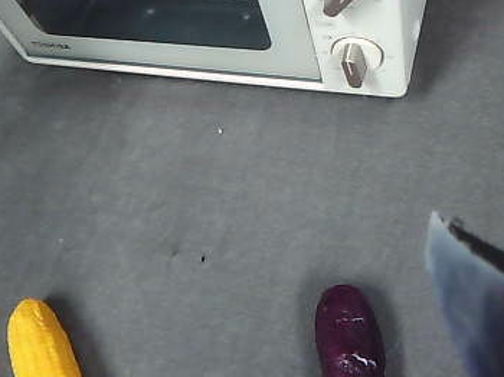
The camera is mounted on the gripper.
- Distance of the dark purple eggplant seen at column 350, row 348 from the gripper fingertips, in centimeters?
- Approx. 29.9cm.
